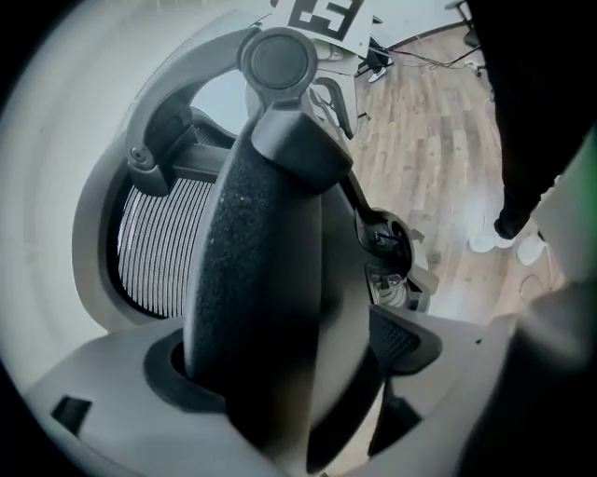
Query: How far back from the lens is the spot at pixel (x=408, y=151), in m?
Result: About 0.826 metres
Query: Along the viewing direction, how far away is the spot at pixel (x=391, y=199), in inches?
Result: About 35.9 inches
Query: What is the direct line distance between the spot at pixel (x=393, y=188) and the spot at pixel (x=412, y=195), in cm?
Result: About 16.6 centimetres
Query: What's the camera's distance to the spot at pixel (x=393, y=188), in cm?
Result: About 91.1 centimetres
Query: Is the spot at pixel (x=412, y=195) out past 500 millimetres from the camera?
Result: Yes
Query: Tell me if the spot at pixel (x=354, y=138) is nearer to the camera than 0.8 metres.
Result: No
